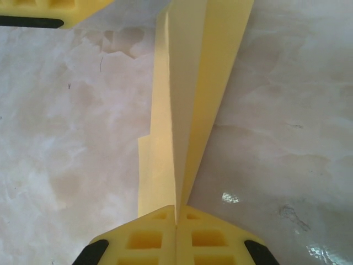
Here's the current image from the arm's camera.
[request] lateral delta fingertips to the thin pale-yellow folded paper sheet located at (190, 83)
[reply] Right by 0.8 centimetres.
[request] In the tool frame, what's the up-or-down component of the offset to the thin pale-yellow folded paper sheet located at (190, 83) from the tool axis?
[reply] Up by 4.5 centimetres.
[request] how much further does the gripper need to advance to be level with the thin pale-yellow folded paper sheet located at (190, 83)
[reply] 5.7 centimetres.
